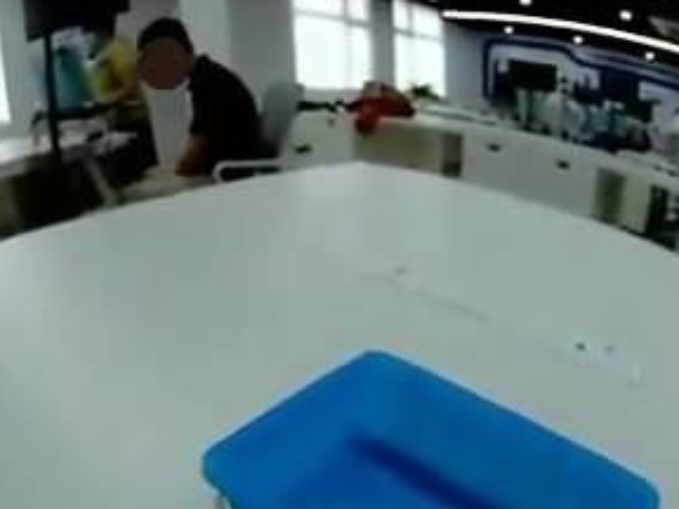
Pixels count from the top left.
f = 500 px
Operator: camera to the spot at pixel column 359, row 182 distance pls
A rough figure will do.
Robot: approx. 37 inches
Operator: what depth is the spot at pixel column 107, row 470 at
A rough figure will do.
Robot: approx. 9 inches
Operator: Is the spot at pixel column 526, row 140 more remote from the camera than the spot at pixel column 420, row 335?
Robot: yep
Operator: How much more remote from the camera is the spot at pixel column 397, row 45 than the spot at pixel column 498, row 241? A rough figure will do.
Robot: approx. 207 inches
Operator: How far off is the spot at pixel column 392, row 60 from whoever took this picture? A rough figure will do.
Robot: approx. 236 inches
Operator: how far between the spot at pixel column 420, row 335 and the spot at pixel column 498, row 241
A rough figure will do.
Robot: approx. 12 inches
